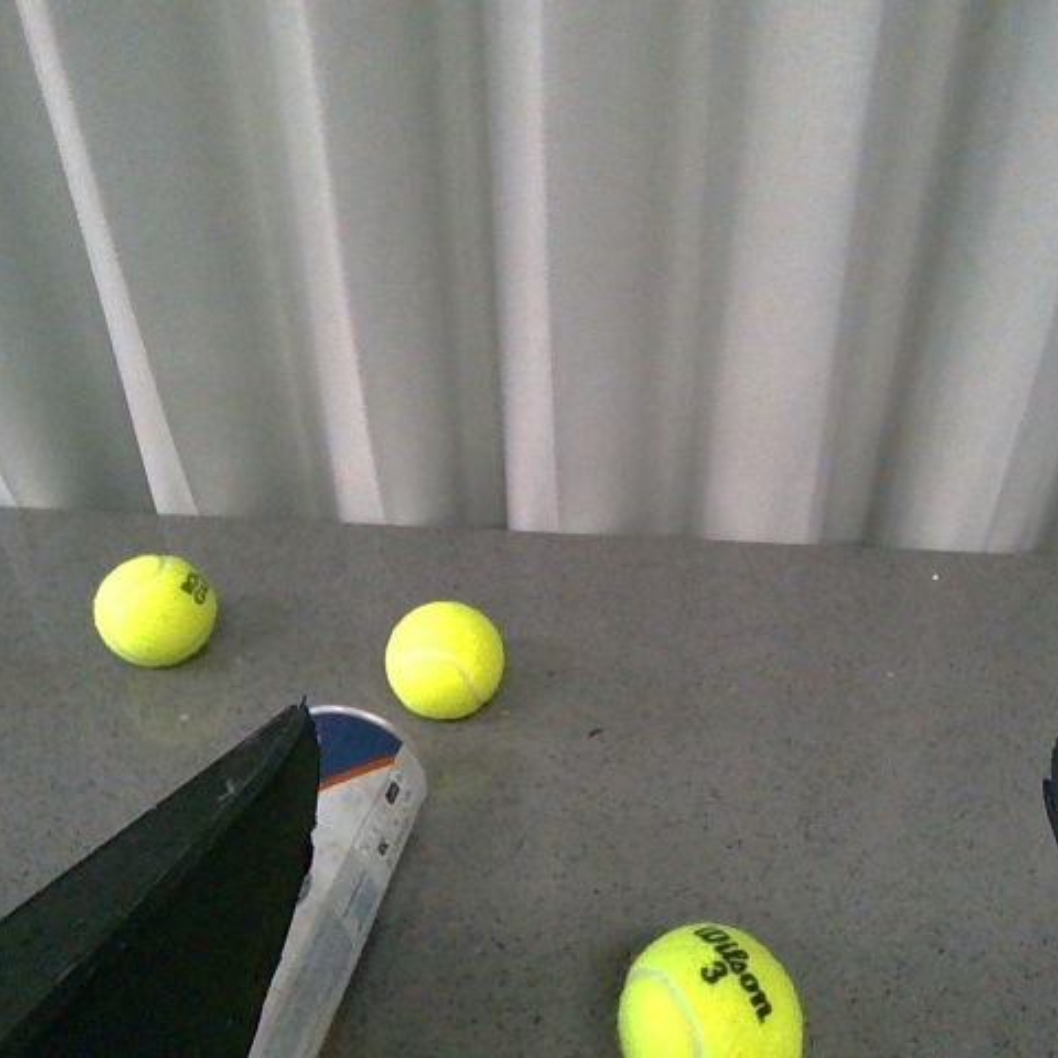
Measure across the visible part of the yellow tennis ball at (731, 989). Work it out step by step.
Actual size ≈ 6.3 cm
Edges: (622, 989), (794, 989)
Size in the image = 794 − 622 = 172 px
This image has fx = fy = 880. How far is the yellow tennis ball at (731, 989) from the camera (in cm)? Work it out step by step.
Distance = focal length × actual size ÷ size in the image = 880 × 6.3 ÷ 172 = 32.2 cm
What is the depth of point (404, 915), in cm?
40.6
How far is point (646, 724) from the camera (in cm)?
51.6
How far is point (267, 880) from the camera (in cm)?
8.7
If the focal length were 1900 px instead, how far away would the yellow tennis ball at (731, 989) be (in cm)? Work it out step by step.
Distance = focal length × actual size ÷ size in the image = 1900 × 6.3 ÷ 172 = 69.6 cm
